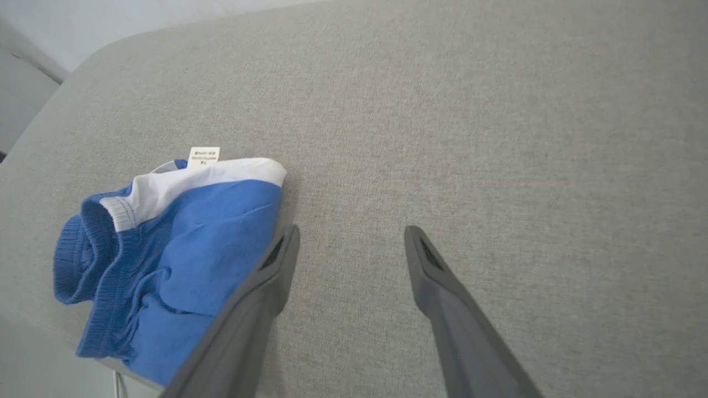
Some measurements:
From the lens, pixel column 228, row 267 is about 17.6 centimeters away.
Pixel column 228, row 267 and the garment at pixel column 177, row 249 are 4.2 centimeters apart.
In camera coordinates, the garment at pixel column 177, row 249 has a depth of 18.5 centimeters.
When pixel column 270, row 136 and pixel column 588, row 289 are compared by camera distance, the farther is pixel column 270, row 136.
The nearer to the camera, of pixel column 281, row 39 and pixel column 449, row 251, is pixel column 449, row 251.
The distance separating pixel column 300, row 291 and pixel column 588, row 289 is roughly 18.3 centimeters.
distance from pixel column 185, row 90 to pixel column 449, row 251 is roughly 34.1 centimeters
